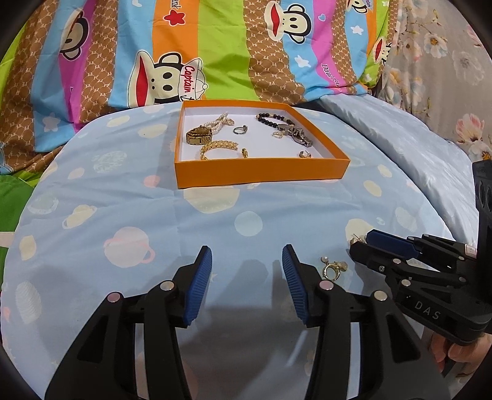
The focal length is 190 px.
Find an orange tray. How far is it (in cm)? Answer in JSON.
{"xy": [261, 175], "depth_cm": 19.5}
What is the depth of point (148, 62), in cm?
33.0
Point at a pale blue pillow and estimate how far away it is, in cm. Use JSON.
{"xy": [399, 129], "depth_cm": 43.2}
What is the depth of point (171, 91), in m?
0.391
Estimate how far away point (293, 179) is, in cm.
21.0
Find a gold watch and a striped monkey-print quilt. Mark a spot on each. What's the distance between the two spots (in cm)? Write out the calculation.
Gold watch: at (199, 135), depth ≈ 23.8 cm
Striped monkey-print quilt: at (215, 46), depth ≈ 39.5 cm
Offset in the image plane ≈ 34.4 cm
Depth offset = 39.5 - 23.8 = 15.7 cm
Total distance = √(offset in the image plane² + depth offset²) = √(34.4² + 15.7²) = 37.8 cm
